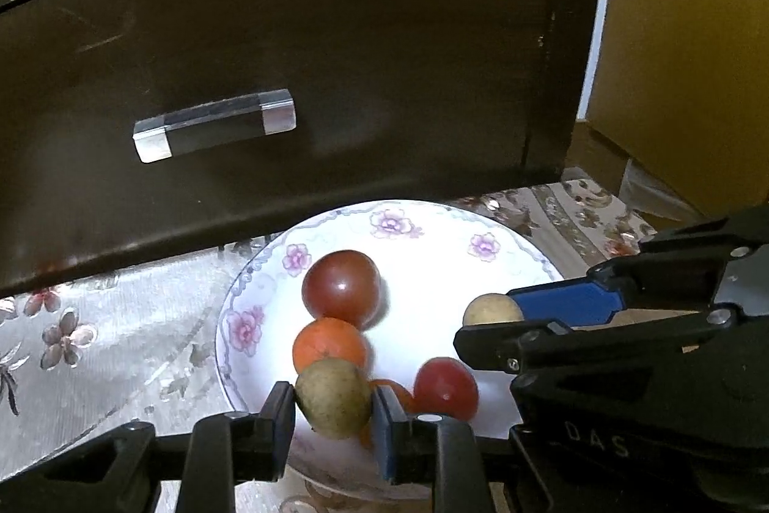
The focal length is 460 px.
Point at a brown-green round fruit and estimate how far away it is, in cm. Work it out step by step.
Position in the image: (332, 396)
Endpoints: (331, 439), (334, 357)
Apparent span = √((334 - 331)² + (439 - 357)²) = 82 px
Physical span ≈ 2.7 cm
Depth = focal length × physical span / apparent span = 460 × 2.7 / 82 = 15.1 cm
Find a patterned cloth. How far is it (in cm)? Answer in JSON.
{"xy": [85, 328], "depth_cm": 25.4}
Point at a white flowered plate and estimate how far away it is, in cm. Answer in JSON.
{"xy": [453, 244], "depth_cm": 26.5}
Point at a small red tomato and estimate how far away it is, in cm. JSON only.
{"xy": [446, 388], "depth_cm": 18.8}
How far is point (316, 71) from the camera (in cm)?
24.0
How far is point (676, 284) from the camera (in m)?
0.122
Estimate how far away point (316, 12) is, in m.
0.214
